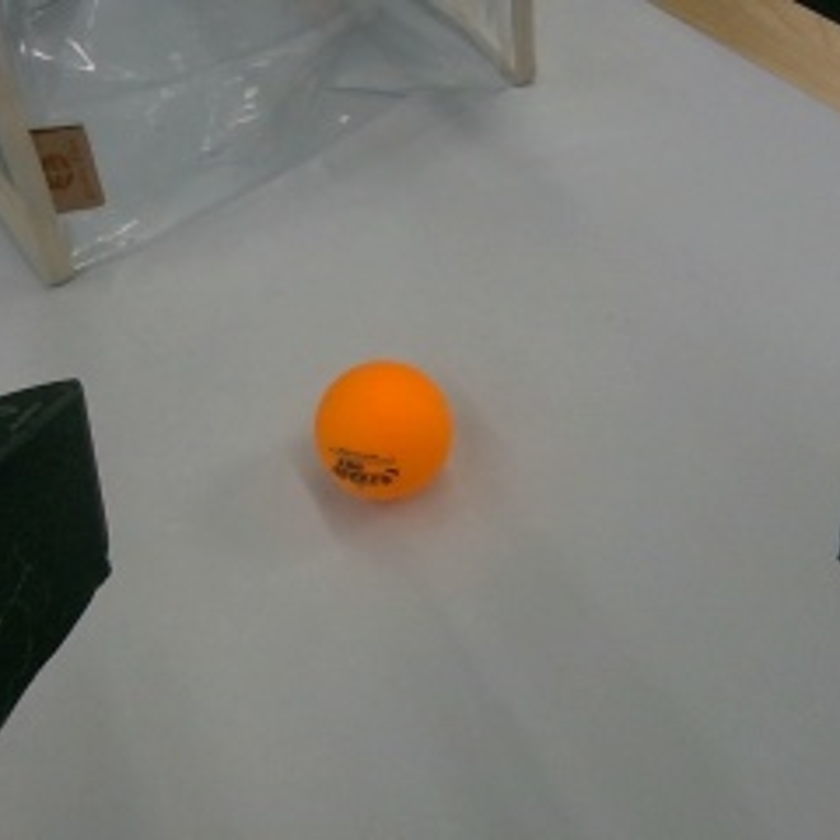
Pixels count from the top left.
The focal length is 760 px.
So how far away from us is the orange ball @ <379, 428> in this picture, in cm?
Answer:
20.4
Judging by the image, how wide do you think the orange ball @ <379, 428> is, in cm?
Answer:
3.8
